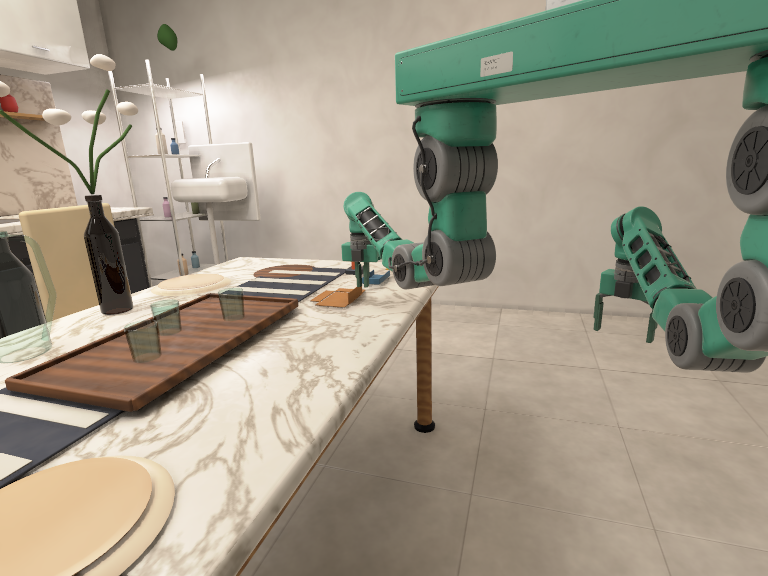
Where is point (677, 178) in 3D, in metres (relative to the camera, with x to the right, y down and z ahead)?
(2.038, -0.760, 2.992)

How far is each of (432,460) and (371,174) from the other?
8.241 ft

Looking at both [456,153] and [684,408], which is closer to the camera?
[456,153]

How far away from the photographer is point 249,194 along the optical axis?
11.521ft

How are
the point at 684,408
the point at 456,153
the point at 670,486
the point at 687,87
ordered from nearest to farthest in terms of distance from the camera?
the point at 456,153, the point at 670,486, the point at 684,408, the point at 687,87

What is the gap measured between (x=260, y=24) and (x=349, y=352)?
3604 millimetres

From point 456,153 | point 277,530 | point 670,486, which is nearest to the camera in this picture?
point 456,153

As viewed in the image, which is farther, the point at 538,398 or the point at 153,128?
the point at 153,128

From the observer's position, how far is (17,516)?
52.4 centimetres

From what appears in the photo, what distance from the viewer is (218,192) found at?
3213 mm

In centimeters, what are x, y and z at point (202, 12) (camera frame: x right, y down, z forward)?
(-155.9, -236.6, 370.1)

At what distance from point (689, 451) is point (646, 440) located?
154 millimetres

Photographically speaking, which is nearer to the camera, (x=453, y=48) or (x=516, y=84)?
(x=516, y=84)

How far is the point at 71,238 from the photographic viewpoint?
6.788 ft

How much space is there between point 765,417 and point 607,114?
6.851ft

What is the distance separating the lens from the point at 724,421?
6.527 ft

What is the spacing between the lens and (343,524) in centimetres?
149.2

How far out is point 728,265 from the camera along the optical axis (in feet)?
9.979

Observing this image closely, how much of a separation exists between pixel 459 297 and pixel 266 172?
81.66 inches

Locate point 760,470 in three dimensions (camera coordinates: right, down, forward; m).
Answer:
(1.464, 0.710, 1.676)

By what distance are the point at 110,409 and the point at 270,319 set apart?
0.447m

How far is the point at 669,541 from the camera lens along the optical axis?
138.2 cm

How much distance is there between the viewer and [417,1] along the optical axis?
3.180m
